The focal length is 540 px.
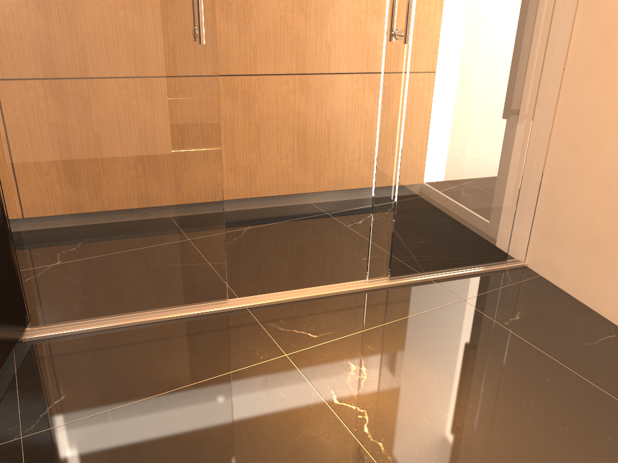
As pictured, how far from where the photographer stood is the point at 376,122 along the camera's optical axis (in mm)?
3814

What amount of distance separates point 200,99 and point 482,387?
63.4 inches

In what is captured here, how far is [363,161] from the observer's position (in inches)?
154

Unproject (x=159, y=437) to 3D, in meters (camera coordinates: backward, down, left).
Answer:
(-1.82, 0.70, 0.51)

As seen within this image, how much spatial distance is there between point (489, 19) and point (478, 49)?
5.2 inches

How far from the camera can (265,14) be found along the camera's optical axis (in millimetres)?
3294

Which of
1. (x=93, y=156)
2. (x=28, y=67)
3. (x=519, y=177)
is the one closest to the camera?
(x=28, y=67)

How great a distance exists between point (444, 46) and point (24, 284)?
6.88 feet

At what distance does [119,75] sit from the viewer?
6.75 ft

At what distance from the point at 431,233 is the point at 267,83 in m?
1.49

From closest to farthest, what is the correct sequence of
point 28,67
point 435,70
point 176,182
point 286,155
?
1. point 28,67
2. point 176,182
3. point 435,70
4. point 286,155

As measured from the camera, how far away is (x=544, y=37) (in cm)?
255

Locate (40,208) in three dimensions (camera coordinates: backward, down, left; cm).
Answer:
(-215, -9, 108)

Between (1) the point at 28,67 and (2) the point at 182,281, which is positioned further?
(2) the point at 182,281

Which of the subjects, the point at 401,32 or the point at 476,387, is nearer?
the point at 476,387

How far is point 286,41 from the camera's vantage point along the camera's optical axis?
11.2 feet

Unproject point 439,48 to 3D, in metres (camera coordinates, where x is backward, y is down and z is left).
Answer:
(-2.40, -0.82, -0.58)

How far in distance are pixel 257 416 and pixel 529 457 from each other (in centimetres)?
93

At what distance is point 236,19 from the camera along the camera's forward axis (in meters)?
3.25

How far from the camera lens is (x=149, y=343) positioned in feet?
7.58

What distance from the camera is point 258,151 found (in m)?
3.62

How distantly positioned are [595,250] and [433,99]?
1084mm

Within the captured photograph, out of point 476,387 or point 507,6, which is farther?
point 507,6
